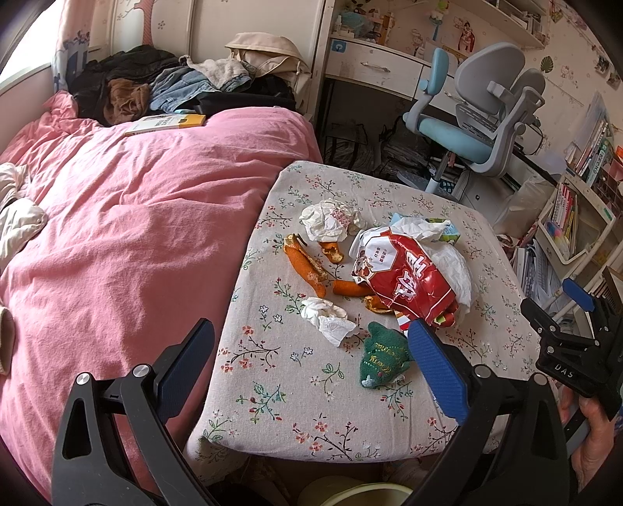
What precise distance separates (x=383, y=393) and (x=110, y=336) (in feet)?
0.887

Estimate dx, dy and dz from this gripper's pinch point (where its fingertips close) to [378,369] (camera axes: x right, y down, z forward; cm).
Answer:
(6.6, 7.2, 6.3)

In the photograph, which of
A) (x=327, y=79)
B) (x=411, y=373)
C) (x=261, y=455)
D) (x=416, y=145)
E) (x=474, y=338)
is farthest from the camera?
(x=416, y=145)

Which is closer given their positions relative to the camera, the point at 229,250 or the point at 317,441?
the point at 317,441

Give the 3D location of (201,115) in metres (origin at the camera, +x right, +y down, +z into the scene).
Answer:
(-0.309, -0.401, 0.566)

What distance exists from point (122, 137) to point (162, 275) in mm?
527

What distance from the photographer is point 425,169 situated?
4.266 feet

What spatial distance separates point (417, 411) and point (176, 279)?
28.5cm

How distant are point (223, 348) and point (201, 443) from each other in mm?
100

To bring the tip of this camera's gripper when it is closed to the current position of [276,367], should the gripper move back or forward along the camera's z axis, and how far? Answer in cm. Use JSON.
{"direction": "forward", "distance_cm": 7.0}

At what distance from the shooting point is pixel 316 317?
23.1 cm

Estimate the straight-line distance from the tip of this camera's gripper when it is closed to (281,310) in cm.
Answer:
12.1

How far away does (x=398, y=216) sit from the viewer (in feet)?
1.071

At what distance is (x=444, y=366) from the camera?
0.070 meters

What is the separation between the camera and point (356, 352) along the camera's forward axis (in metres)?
0.223

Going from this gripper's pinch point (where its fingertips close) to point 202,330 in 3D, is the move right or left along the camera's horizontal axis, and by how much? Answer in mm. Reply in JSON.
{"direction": "left", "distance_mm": 45}

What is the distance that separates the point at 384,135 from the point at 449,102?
58.6 cm

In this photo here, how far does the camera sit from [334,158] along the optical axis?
1.308m

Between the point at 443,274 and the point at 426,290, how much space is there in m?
0.066

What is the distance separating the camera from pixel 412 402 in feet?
0.615

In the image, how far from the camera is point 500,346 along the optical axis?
237mm

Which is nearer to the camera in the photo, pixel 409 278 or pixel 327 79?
pixel 409 278

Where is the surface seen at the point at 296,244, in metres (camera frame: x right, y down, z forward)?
(-0.013, -0.009, 0.285)

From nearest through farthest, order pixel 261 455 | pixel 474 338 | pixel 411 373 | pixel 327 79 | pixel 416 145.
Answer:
pixel 261 455 → pixel 411 373 → pixel 474 338 → pixel 327 79 → pixel 416 145

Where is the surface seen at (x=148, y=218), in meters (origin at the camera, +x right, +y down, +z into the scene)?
(-0.190, -0.041, 0.238)

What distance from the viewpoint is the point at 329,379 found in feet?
0.656

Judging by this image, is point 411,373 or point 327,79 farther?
point 327,79
